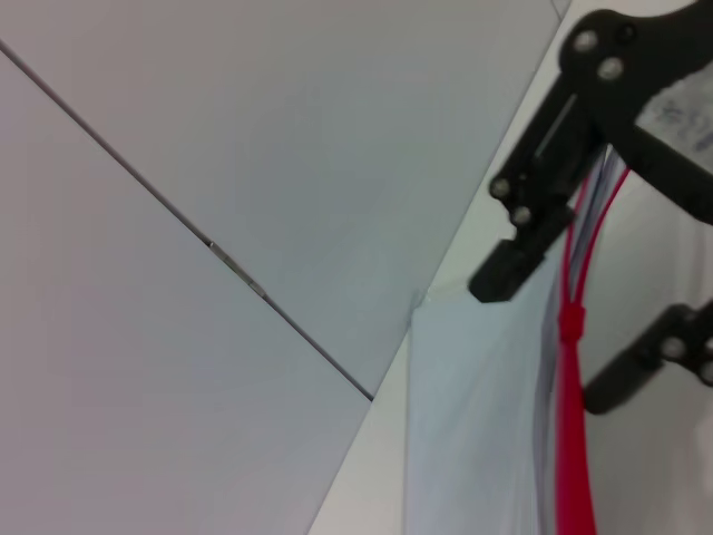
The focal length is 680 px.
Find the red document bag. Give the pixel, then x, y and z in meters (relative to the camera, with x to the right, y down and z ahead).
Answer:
(479, 425), at (0.078, 0.093, 0.408)

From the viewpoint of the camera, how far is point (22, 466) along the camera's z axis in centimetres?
31.4

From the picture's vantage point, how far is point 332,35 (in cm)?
44.4

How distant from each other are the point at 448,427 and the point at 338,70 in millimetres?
240

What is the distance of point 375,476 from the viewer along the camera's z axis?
43.1cm

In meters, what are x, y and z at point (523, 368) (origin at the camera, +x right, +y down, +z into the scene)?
(0.106, 0.060, 0.415)

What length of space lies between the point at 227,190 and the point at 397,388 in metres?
0.183

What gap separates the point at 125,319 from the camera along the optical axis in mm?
347

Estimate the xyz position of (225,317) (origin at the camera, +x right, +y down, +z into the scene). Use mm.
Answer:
(-71, 27, 390)

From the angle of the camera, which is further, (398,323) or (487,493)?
(398,323)

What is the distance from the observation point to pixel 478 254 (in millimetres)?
510

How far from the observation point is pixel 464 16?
1.790 feet

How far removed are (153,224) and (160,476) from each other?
134mm

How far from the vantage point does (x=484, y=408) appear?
414 millimetres

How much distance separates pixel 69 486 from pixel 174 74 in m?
0.215

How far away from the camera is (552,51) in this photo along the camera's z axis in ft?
2.089

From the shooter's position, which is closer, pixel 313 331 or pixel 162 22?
pixel 162 22
